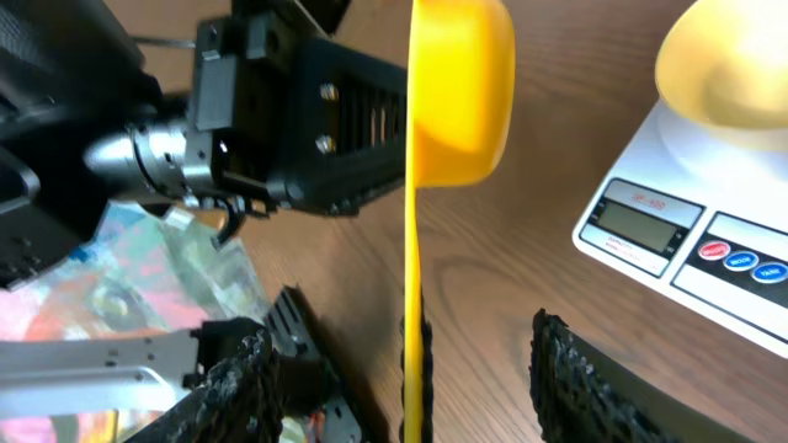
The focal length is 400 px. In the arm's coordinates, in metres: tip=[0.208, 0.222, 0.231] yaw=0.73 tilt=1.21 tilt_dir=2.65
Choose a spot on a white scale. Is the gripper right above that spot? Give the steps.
White scale: pixel (682, 223)
Spot straight below the gripper: below the picture
Gap right in the picture ~ 0.064 m
Gap up in the picture ~ 0.129 m
Picture right, in the arm's axes = (cos(yaw), sin(yaw)) = (cos(0.73), sin(0.73)) = (0.745, 0.667)
Picture up, in the arm's axes = (-sin(yaw), cos(yaw)) = (-0.667, 0.745)
Move = gap right * picture right + gap up * picture up = 0.064 * (0.745, 0.667) + 0.129 * (-0.667, 0.745) = (-0.038, 0.139) m
Target = tip + move = (0.208, 0.222) + (-0.038, 0.139) = (0.170, 0.361) m
Length of the move = sqrt((-0.038)**2 + 0.139**2) = 0.144 m
Lined up (within 0.02 m)? 0.144 >= 0.02, so no
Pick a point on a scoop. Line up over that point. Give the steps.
Scoop: pixel (461, 60)
Spot straight below the gripper: below the picture
Gap right in the picture ~ 0.040 m
Gap up in the picture ~ 0.064 m
Picture right, in the arm's axes = (cos(yaw), sin(yaw)) = (cos(0.73), sin(0.73)) = (0.745, 0.667)
Picture up, in the arm's axes = (-sin(yaw), cos(yaw)) = (-0.667, 0.745)
Move = gap right * picture right + gap up * picture up = 0.040 * (0.745, 0.667) + 0.064 * (-0.667, 0.745) = (-0.013, 0.074) m
Target = tip + move = (0.208, 0.222) + (-0.013, 0.074) = (0.195, 0.296) m
Length of the move = sqrt((-0.013)**2 + 0.074**2) = 0.075 m
Already lined up (within 0.02 m)? 0.075 >= 0.02, so no
